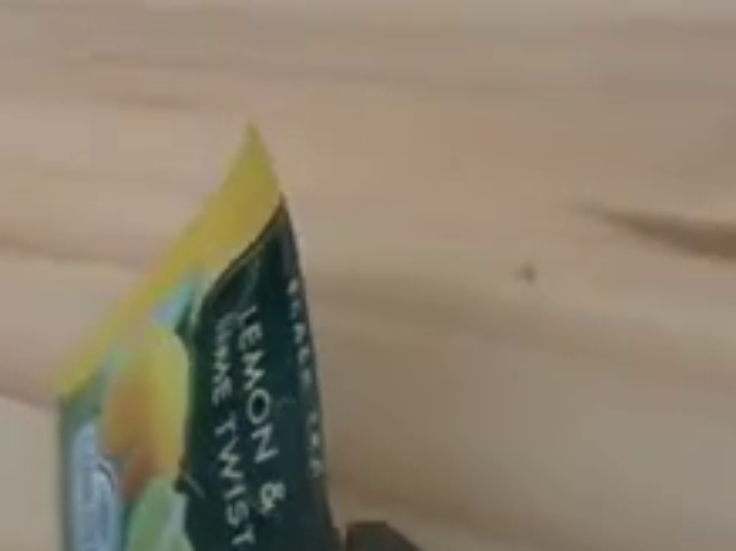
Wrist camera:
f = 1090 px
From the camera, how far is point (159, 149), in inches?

around 7.8 inches

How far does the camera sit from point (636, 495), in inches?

around 5.9 inches

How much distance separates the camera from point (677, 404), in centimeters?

around 15.3 centimeters

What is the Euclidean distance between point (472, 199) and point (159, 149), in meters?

around 0.060 meters

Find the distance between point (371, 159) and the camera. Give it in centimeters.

around 18.6 centimeters

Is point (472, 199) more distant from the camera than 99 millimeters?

yes

